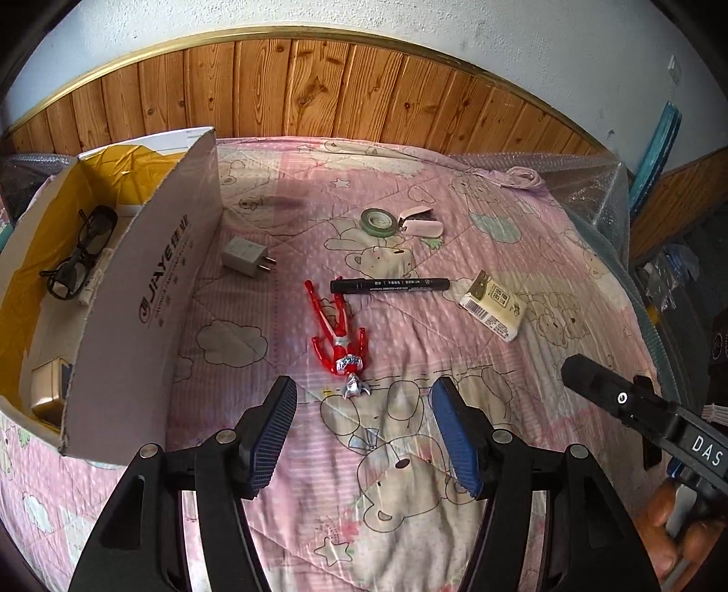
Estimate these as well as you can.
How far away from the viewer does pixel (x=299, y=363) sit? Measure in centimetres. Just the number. 23.1
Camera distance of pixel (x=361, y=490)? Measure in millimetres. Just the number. 182
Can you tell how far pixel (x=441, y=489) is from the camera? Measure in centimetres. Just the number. 19.1
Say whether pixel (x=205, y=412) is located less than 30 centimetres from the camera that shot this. yes
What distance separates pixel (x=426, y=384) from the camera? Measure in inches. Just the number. 9.6
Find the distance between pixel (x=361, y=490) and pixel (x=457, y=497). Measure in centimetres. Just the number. 8.4
